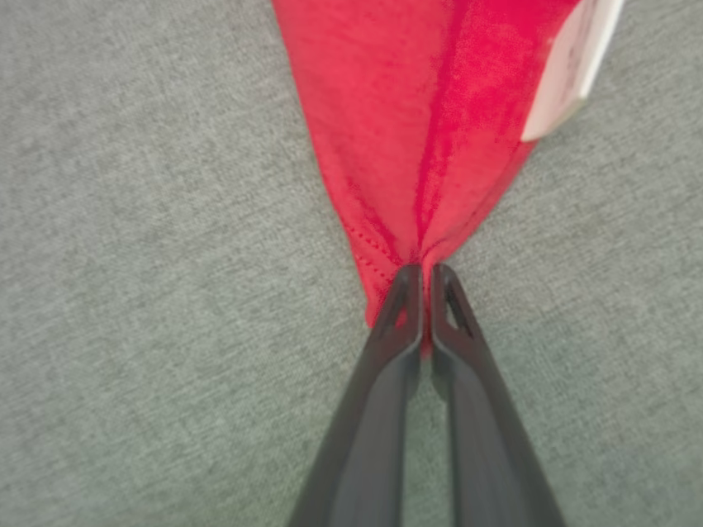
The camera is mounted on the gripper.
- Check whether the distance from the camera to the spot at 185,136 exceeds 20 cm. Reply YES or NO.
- NO
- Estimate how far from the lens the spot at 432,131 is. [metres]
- About 0.100 m
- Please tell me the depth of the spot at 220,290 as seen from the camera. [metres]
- About 0.105 m
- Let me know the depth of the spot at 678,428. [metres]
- About 0.089 m
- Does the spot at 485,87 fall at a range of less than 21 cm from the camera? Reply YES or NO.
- YES
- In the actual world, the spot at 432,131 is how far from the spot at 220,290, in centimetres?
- About 6.6 cm
